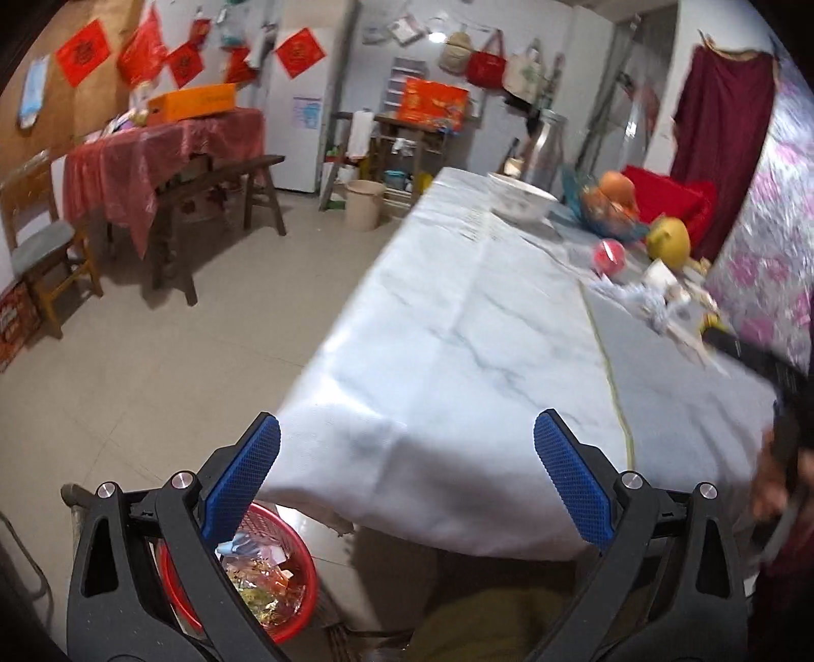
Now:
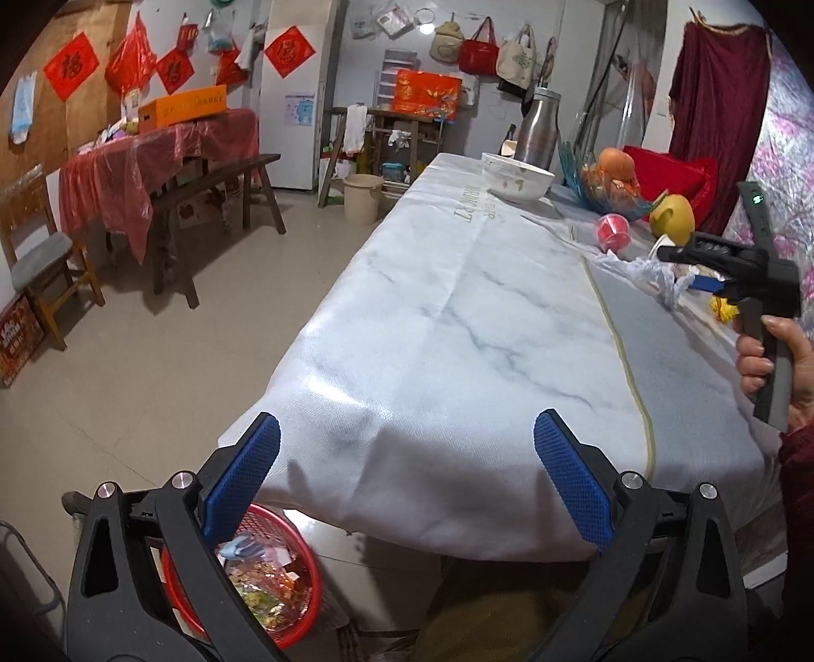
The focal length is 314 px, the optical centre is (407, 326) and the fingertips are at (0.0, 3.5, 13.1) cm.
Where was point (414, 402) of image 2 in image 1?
[426, 415]
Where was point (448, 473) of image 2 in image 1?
[454, 478]
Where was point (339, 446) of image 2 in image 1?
[359, 453]
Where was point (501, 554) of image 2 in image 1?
[495, 550]
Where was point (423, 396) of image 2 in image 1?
[433, 410]
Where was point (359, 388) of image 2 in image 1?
[378, 401]
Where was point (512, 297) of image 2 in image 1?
[513, 321]
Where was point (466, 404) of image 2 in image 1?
[471, 418]
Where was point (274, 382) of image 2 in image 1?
[296, 392]
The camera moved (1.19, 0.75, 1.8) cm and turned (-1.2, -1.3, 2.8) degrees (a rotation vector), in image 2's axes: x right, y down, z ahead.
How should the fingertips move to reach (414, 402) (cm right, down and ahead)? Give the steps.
Same point in image 1: (426, 415)
Lens distortion: small
Without the rotation = (426, 415) rotated by (1.2, 1.3, -2.8) degrees = (437, 407)
Disparity in x = 437 - 414 = 23 px
Pixels from centre = 437 - 407 = 30 px
Depth = (focal length * move right - pixels from centre * move ahead) / disparity = (314 * 1.19 - 30 * 1.8) / 23 = (373.66 - 54) / 23 = 319.66 / 23 = 13.9 cm
Right of the camera = (x - centre x) * depth / focal length = (414 - 407) * 13.9 / 314 = 0.3 cm
Down from the camera = (y - centre y) * depth / focal length = (402 - 326) * 13.9 / 314 = 3.4 cm
Offset = (right, down, depth) - fingertips = (0.3, 3.4, 13.9) - (0.0, 3.5, 13.1) = (0.3, -0.1, 0.8) cm
If I closed now, would that point be between the fingertips? maybe
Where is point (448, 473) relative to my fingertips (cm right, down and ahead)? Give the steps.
Same point in image 1: (454, 478)
Lens distortion: too large to triangulate
Depth by eye: about 12.0 cm
Right of the camera: about 1.7 cm
Down from the camera: about 6.1 cm
Offset = (right, down, depth) - fingertips = (1.7, 6.1, 12.0) - (0.0, 3.5, 13.1) = (1.7, 2.6, -1.1) cm
If I closed now, would that point be between the fingertips? no
